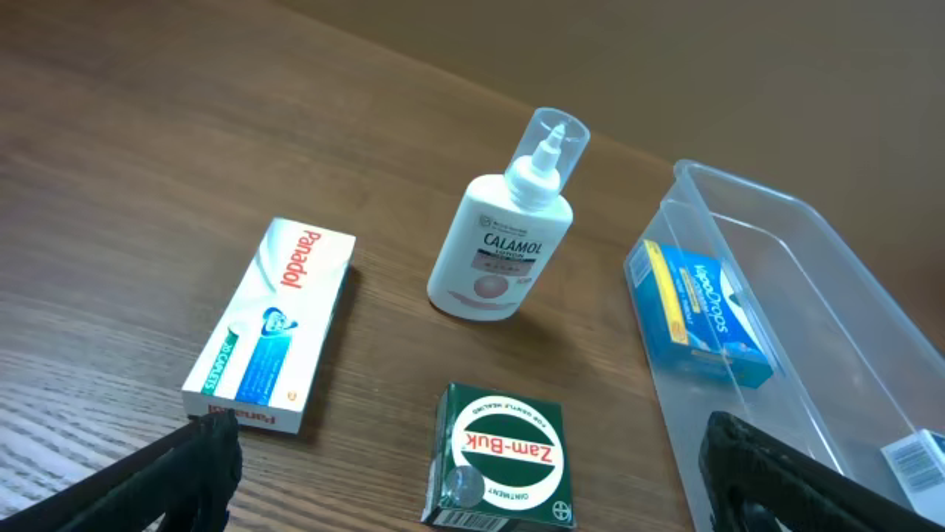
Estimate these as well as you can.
Camera frame vertical offset sign from the gripper axis for the small dark green Zam-Buk box @ (499,454) ... down
the small dark green Zam-Buk box @ (499,454) forward distance from tips along the gripper's axis ... 9.2 centimetres
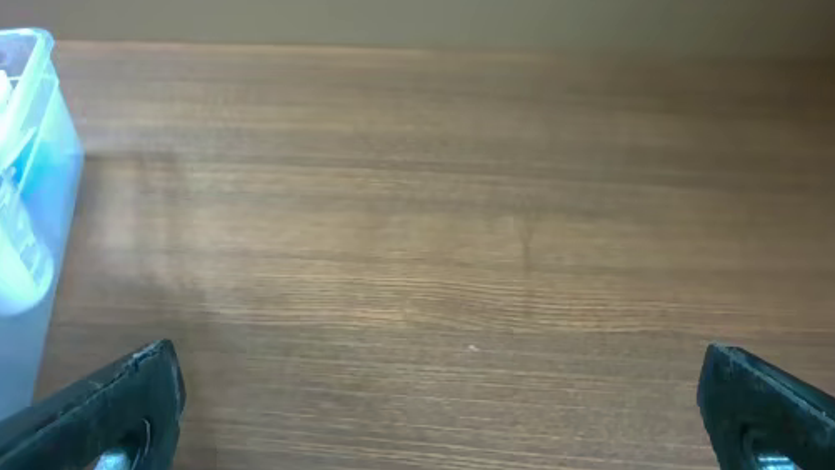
the container @ (2,207) forward distance from tips along the gripper's axis ... 15.6 centimetres
